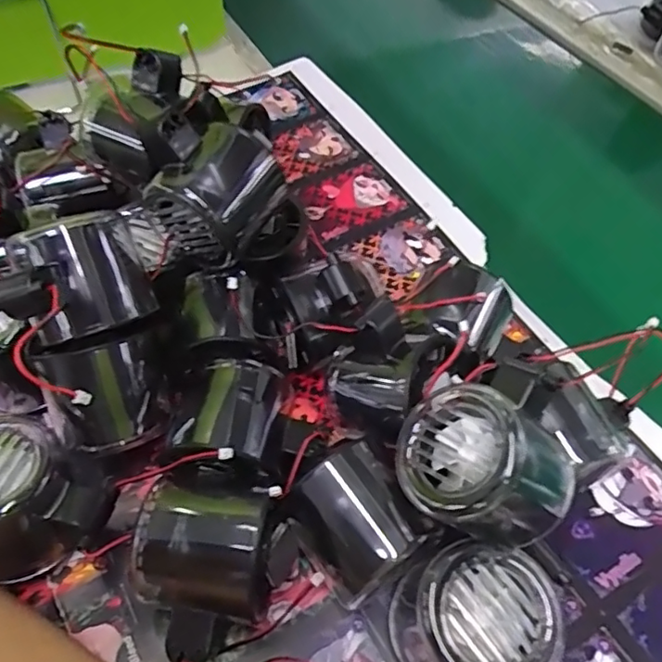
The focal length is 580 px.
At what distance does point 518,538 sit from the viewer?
247 mm

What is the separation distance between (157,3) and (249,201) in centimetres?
15.1

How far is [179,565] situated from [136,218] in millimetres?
195

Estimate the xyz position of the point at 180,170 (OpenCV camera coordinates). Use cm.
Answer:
(-7.4, -7.9, 28.4)

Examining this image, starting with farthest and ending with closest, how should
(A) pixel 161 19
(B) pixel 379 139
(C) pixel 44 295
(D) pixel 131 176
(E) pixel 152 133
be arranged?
(B) pixel 379 139, (A) pixel 161 19, (D) pixel 131 176, (E) pixel 152 133, (C) pixel 44 295

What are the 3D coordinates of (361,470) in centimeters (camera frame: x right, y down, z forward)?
(1.3, 6.2, 25.7)

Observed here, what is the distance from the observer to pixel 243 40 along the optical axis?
1.743 ft

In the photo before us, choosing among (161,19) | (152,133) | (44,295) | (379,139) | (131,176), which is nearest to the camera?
(44,295)

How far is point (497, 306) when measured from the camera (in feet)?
1.102

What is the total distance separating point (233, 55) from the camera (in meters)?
0.551

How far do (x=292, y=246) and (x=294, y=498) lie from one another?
14.3 cm

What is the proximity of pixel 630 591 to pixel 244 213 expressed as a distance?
266 mm

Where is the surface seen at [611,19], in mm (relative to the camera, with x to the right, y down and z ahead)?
(286, -318, 593)

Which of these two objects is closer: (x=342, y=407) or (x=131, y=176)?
(x=342, y=407)

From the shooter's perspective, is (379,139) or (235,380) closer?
(235,380)

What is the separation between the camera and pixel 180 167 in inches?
11.14

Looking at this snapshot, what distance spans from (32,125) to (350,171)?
0.223m

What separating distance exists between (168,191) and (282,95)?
253 millimetres

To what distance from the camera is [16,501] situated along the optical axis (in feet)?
0.791

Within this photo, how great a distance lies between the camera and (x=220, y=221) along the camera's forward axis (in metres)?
0.292

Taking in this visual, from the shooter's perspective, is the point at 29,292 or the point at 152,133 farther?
the point at 152,133

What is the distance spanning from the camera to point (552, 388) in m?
0.245

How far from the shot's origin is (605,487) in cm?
31.0
